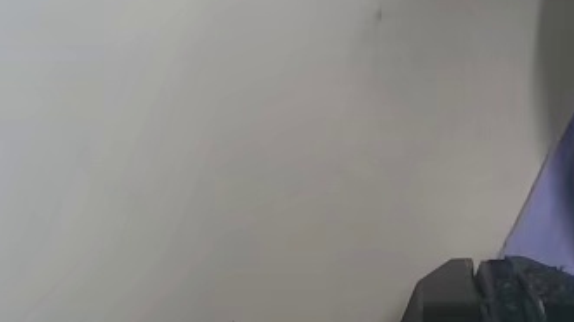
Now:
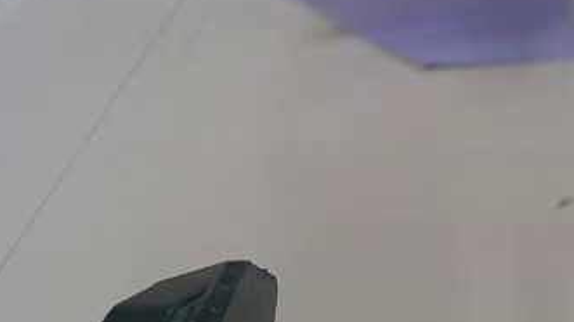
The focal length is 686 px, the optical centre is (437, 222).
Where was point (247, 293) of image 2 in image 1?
on the gripper
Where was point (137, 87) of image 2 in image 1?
out of view
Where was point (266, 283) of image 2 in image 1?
on the gripper
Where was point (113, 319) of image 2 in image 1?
on the gripper
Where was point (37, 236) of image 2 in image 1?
out of view
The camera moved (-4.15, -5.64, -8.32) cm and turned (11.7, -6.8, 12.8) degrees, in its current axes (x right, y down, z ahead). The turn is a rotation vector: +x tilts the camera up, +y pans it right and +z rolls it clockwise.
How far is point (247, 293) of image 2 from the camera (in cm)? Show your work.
Match in image 1: it moves with the camera, so can't triangulate
Depth by eye ~ 8.6 cm
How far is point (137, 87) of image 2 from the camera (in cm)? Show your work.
Match in image 1: out of view, so can't triangulate
Depth by eye ~ 34.6 cm
